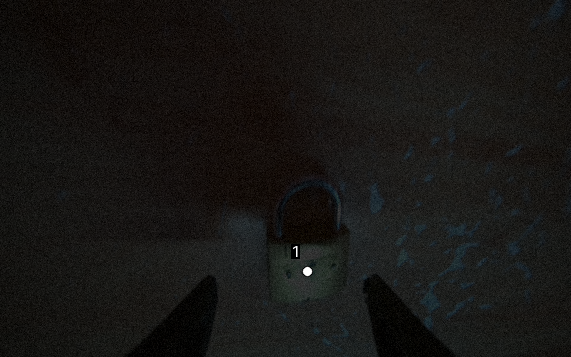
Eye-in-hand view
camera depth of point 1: 11.4 cm
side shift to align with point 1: right 1.1 cm
